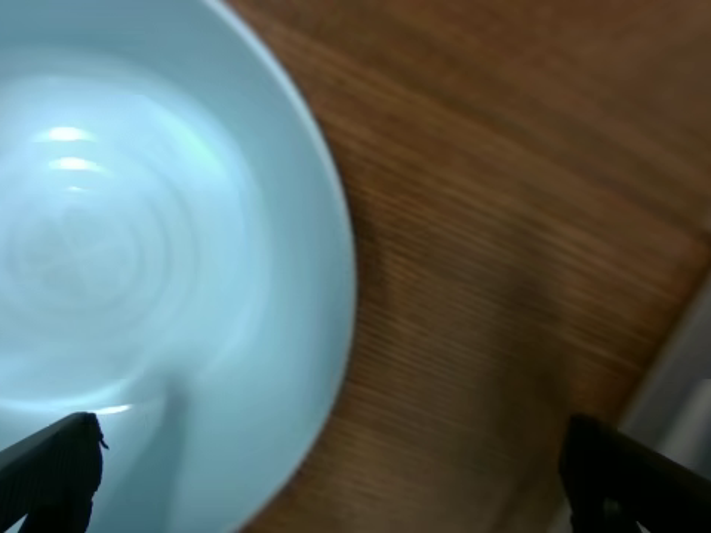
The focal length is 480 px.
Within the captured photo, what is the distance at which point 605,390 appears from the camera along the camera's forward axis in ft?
0.53

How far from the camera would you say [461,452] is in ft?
0.51

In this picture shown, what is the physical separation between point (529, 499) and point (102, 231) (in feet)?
0.52

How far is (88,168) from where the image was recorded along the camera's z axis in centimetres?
11.1

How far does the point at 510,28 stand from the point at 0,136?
5.10 inches

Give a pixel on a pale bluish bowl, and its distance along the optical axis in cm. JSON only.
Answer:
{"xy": [82, 237], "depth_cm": 11.5}

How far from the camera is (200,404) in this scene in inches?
4.71

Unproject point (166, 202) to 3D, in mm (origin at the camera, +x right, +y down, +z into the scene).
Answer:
(-47, -16, 117)

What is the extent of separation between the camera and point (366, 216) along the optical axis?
0.13 meters

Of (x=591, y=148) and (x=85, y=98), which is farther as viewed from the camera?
(x=591, y=148)

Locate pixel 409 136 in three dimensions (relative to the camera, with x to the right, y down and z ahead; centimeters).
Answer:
(1.4, -3.5, 13.0)

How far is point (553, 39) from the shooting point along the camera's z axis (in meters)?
0.13

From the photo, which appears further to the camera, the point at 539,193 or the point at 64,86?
the point at 539,193

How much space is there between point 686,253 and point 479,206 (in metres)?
0.07

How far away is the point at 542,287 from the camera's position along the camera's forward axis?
5.83 inches

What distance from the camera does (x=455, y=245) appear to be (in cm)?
13.9

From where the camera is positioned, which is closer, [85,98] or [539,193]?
[85,98]

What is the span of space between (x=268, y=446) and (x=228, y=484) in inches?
0.47
